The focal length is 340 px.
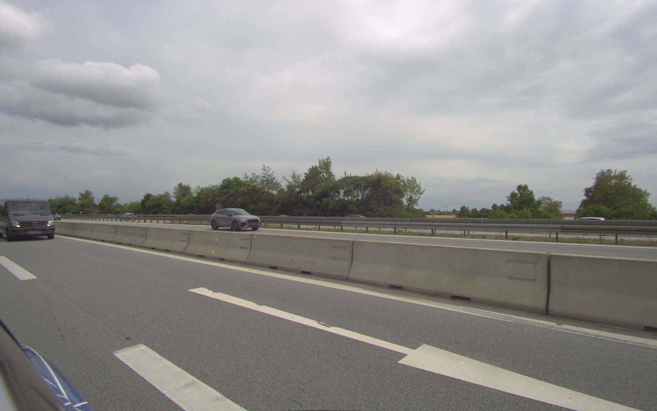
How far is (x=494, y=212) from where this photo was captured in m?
74.5

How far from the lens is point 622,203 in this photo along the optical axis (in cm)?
5227

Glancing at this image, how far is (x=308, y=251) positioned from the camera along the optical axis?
7.97m

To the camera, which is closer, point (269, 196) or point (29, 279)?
point (29, 279)

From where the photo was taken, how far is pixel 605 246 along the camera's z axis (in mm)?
12840

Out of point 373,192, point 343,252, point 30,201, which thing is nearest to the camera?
point 343,252

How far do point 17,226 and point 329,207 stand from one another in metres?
40.4

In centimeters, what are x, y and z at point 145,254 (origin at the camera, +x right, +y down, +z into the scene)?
(-609, 169, 1170)

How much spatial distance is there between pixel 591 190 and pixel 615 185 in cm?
338

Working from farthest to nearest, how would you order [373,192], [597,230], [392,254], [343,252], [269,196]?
[269,196] > [373,192] > [597,230] > [343,252] > [392,254]

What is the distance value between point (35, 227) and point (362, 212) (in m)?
45.3

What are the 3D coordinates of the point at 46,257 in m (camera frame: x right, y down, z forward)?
(-9.30, 1.71, 11.46)

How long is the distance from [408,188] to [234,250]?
5061cm

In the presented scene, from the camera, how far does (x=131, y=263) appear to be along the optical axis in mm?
9980

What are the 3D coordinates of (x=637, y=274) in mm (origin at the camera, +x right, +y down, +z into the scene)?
(3902, 843, 4241)

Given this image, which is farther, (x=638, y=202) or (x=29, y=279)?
(x=638, y=202)

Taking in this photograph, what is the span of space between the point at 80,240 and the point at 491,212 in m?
75.4

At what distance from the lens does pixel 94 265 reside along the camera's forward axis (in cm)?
942

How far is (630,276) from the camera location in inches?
169

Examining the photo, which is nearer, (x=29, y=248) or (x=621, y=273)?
(x=621, y=273)

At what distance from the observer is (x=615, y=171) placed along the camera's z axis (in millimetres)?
55470

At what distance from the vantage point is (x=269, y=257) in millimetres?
8785

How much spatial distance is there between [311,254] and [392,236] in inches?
465
